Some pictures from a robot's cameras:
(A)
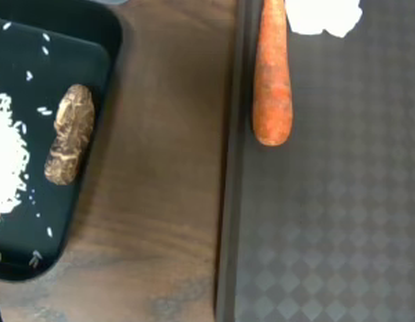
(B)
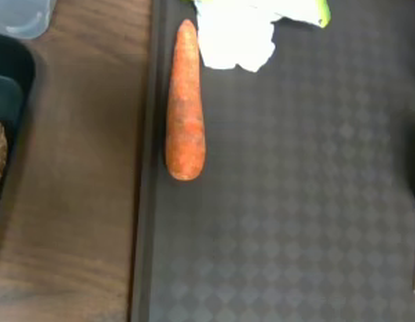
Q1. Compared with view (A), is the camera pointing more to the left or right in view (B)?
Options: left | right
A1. right

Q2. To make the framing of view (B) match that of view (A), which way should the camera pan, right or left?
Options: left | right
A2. left

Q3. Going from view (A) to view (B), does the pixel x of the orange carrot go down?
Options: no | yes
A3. yes

